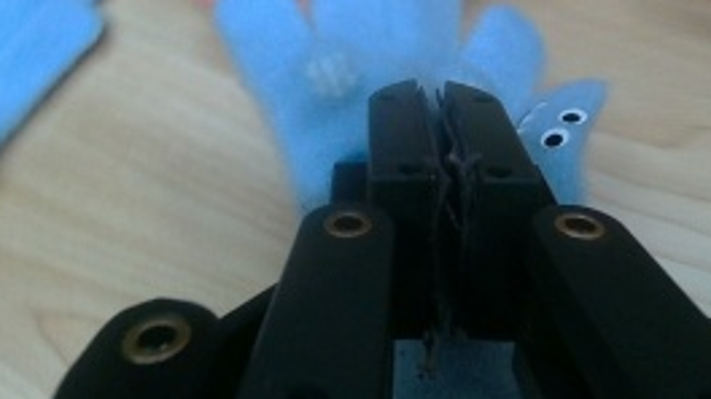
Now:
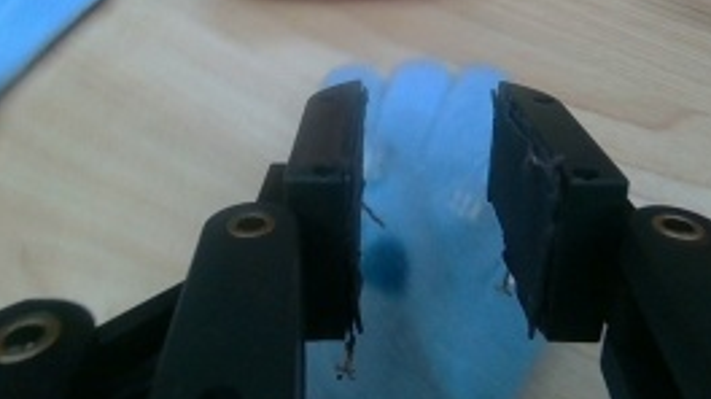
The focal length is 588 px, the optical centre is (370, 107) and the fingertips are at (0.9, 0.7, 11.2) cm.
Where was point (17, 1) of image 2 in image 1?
[12, 47]
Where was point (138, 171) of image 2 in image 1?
[145, 220]
